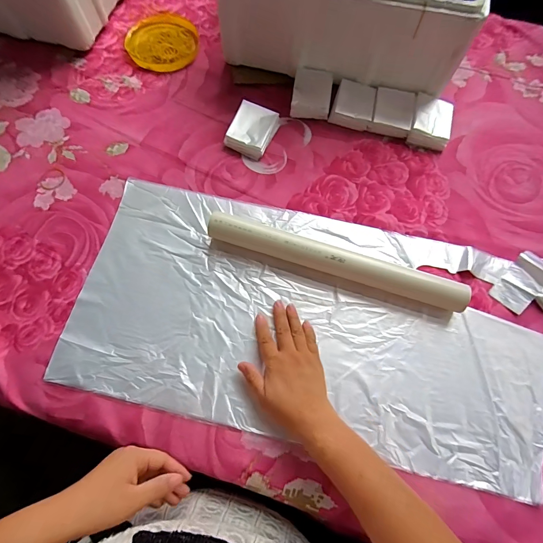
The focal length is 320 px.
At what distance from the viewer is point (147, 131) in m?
0.544

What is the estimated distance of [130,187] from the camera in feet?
1.661

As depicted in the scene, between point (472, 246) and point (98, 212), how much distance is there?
563mm

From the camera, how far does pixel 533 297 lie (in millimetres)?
441

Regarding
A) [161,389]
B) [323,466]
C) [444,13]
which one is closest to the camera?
[323,466]

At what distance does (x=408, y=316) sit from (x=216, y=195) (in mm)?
335

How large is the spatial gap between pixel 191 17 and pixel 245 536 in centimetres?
83.2

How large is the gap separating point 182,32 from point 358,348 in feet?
2.147

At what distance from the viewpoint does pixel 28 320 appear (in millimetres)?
437

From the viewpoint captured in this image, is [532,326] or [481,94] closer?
[532,326]

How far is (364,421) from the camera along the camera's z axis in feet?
1.290

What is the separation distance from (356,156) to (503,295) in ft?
0.988

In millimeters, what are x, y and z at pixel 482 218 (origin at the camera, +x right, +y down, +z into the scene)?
(324, -82, 499)

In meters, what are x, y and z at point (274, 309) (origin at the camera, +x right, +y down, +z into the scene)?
(0.003, 0.051, 0.439)

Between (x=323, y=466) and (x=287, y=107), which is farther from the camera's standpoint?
(x=287, y=107)

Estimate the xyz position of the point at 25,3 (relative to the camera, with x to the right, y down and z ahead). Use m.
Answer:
(-0.429, -0.466, 0.569)

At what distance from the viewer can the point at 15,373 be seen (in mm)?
410

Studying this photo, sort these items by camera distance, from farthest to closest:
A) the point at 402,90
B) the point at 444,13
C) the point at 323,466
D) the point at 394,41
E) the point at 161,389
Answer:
the point at 402,90 → the point at 394,41 → the point at 444,13 → the point at 161,389 → the point at 323,466

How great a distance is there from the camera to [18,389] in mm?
404

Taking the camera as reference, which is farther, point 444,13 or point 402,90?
point 402,90

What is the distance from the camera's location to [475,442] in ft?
1.265

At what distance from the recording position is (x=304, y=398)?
1.175 feet

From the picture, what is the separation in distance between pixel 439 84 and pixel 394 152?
5.06 inches
